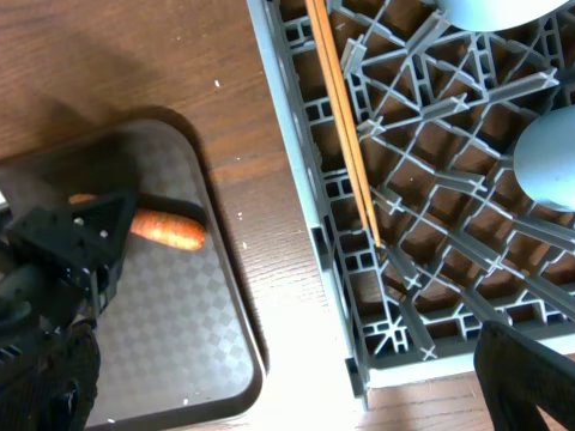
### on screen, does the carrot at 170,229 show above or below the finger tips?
above

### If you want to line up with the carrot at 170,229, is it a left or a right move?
left

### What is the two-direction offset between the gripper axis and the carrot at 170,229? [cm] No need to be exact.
left by 10; down by 9

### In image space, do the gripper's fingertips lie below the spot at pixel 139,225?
yes

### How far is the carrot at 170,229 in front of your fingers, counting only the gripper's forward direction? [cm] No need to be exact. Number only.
24

